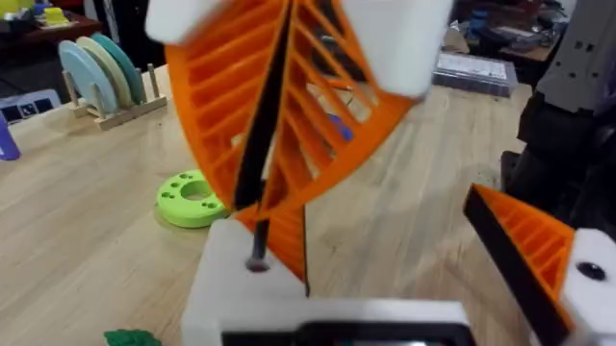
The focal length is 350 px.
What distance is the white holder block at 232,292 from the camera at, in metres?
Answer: Around 0.097 m.
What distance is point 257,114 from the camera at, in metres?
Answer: Around 0.125 m.
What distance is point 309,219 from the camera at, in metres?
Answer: Around 0.413 m.
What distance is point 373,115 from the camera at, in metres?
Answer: Around 0.114 m.
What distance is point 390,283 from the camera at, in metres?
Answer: Around 0.348 m.
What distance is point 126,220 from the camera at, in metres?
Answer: Around 0.390 m.
